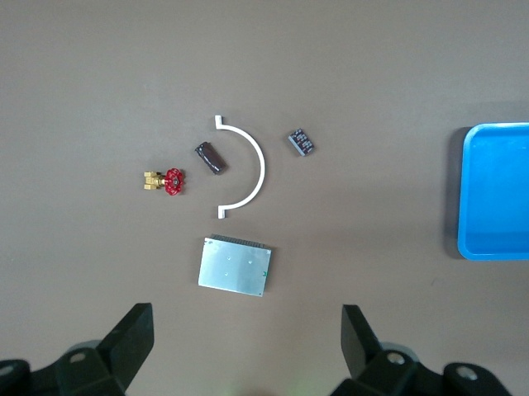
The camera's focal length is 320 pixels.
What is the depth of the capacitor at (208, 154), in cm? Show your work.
True span ≈ 6.4 cm
Edges: (200, 144), (222, 171)
Apparent span = √((222 − 200)² + (171 − 144)²) = 35 px
Depth = focal length × true span ÷ apparent span = 320 × 6.4 ÷ 35 = 58.5 cm
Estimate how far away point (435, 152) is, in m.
0.62
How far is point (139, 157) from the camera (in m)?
0.64
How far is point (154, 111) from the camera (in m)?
0.62
